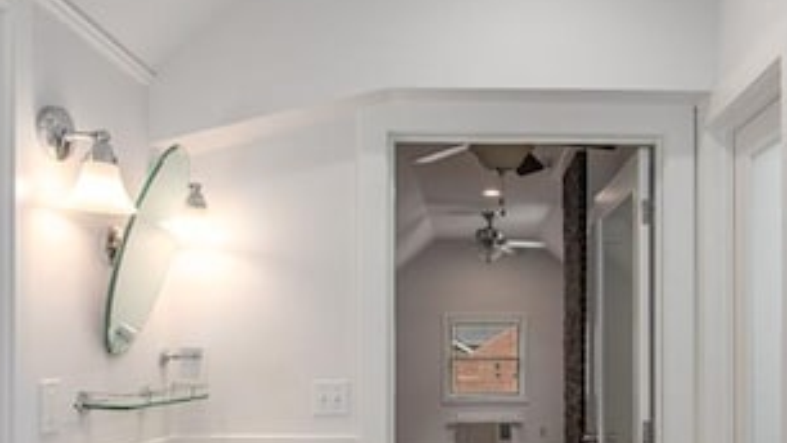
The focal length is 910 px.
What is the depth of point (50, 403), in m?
2.127
